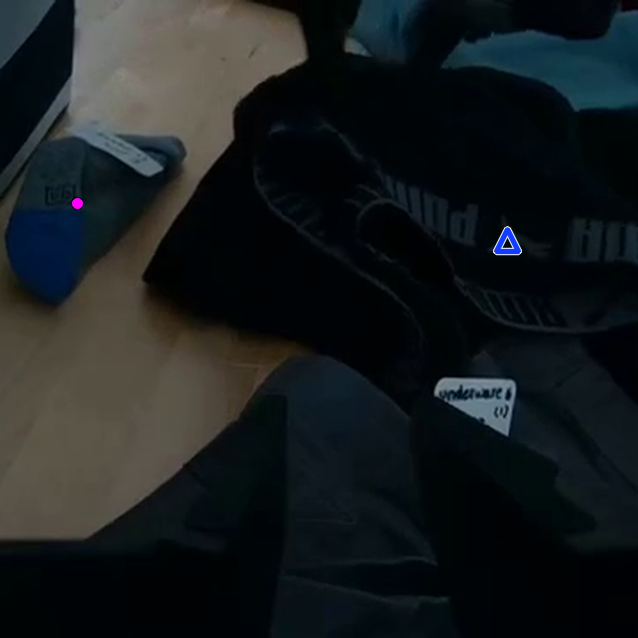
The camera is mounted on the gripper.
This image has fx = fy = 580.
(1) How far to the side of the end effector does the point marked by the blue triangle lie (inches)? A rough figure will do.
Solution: Roughly 4 inches to the right for the point marked by the blue triangle.
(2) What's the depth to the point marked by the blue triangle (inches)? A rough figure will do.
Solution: Approximately 12 inches.
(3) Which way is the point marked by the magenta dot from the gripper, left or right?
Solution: Going by the photo, left.
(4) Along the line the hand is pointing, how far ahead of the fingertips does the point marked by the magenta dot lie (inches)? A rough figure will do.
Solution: Around 8 inches forward.
